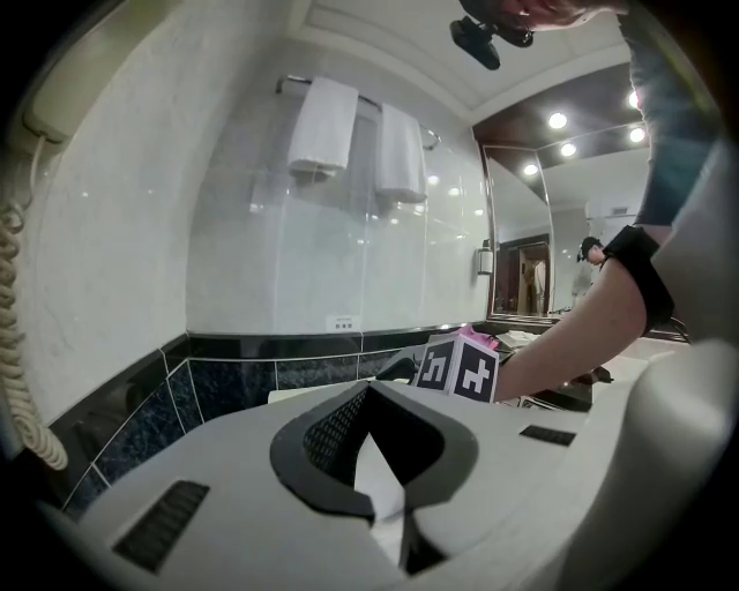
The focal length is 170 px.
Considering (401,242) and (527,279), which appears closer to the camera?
(401,242)

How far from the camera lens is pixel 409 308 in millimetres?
572

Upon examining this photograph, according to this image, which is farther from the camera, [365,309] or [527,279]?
[527,279]

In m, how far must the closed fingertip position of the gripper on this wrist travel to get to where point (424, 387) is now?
0.089

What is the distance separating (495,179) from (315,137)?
3.409 ft

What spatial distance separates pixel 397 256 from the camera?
0.536 meters

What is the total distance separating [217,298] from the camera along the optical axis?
333 millimetres

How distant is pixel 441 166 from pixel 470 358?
791 mm

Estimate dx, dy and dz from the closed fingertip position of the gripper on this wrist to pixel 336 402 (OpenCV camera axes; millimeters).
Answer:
(-24, 2, -30)

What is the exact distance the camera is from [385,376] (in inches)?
11.55

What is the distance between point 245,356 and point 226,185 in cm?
42.3

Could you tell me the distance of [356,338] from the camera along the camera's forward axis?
0.493 metres

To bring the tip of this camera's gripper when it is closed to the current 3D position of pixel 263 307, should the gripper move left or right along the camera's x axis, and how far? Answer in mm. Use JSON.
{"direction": "left", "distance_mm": 257}

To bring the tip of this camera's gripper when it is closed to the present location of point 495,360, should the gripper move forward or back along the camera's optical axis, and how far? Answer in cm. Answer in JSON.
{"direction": "forward", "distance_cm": 4.5}

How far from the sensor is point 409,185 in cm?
41.3

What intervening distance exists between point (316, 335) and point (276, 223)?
0.300 metres

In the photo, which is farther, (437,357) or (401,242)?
(401,242)

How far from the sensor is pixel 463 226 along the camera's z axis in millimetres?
683

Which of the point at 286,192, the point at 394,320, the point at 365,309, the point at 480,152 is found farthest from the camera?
the point at 480,152

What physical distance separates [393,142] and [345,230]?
30.2 cm

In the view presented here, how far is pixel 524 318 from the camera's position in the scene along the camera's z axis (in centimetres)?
72.9

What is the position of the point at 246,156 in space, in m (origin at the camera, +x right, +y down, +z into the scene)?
(-0.310, -0.353, 0.323)

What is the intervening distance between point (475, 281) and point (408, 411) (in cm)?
82.9

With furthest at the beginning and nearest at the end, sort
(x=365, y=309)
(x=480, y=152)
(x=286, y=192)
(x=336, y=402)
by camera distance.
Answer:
(x=480, y=152) > (x=365, y=309) > (x=286, y=192) > (x=336, y=402)

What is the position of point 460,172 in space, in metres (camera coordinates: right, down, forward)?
(0.435, -0.575, 0.671)

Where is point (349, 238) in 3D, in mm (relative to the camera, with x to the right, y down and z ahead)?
(-51, -152, 463)

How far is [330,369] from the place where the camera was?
1.530ft
